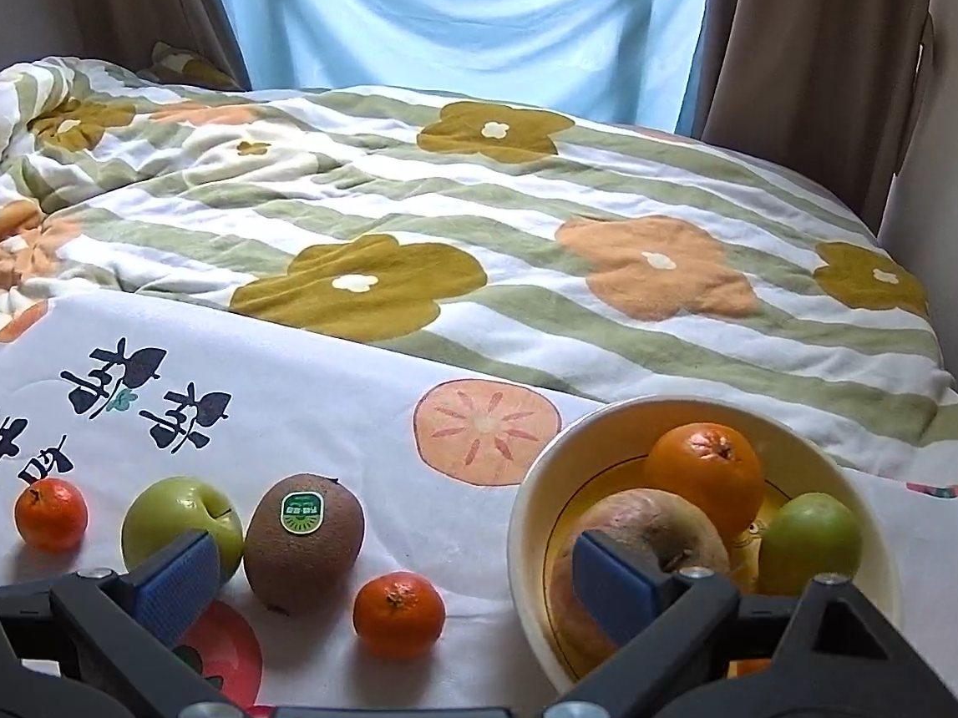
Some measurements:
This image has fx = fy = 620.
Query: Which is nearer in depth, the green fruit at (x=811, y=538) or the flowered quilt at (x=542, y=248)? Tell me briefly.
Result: Closer: the green fruit
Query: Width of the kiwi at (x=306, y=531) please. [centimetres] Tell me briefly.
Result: It measures about 4.7 cm.
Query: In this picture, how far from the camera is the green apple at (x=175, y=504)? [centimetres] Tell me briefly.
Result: Somewhere near 24.4 cm.
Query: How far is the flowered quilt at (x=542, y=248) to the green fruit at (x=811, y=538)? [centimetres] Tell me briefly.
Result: roughly 62.7 cm
